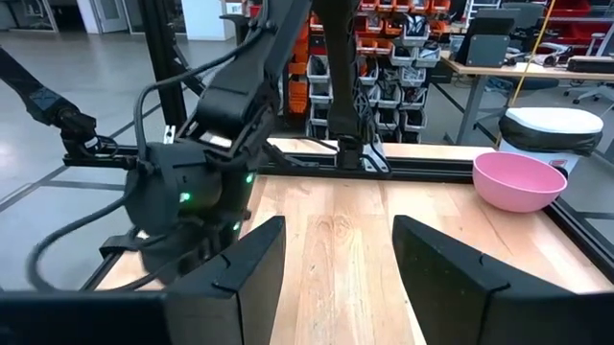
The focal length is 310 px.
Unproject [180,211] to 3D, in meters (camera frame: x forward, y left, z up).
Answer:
(0.266, 0.109, -0.032)

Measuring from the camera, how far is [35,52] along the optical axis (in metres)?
5.117

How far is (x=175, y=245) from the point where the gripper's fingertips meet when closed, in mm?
226

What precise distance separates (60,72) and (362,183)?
16.850 feet

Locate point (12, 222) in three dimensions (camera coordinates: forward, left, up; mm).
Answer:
(1776, 1703, -282)

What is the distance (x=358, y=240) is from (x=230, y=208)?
0.258 metres

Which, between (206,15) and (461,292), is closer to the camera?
(461,292)

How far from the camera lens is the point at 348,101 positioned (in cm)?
56.2

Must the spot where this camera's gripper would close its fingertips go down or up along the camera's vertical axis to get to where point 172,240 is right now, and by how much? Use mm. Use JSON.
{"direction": "down", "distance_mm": 42}

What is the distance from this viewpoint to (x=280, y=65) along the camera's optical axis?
340 millimetres

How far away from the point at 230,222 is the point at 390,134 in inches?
82.54

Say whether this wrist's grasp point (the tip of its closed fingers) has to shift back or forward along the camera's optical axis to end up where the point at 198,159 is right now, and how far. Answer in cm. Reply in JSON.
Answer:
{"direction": "forward", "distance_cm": 17.5}

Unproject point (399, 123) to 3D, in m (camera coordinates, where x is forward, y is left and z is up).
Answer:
(2.259, -0.663, 0.369)

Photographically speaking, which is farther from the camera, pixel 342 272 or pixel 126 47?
pixel 126 47

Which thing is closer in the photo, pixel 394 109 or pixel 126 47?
pixel 394 109

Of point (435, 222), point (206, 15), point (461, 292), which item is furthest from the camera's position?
point (206, 15)

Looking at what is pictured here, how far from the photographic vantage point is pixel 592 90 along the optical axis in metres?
3.746

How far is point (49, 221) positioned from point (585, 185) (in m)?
3.504

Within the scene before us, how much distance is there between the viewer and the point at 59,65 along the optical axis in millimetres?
4451

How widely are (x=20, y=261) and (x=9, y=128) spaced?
6.818 ft

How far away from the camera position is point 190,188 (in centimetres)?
27.2

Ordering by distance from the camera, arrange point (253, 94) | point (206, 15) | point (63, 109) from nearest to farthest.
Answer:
1. point (253, 94)
2. point (63, 109)
3. point (206, 15)

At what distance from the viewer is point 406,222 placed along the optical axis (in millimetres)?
97

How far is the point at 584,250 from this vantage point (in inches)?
19.22

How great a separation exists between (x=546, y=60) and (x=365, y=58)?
1197 millimetres

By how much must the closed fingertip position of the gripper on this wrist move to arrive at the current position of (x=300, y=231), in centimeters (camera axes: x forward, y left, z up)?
(41.9, 2.4, -7.9)

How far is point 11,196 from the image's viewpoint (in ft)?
6.428
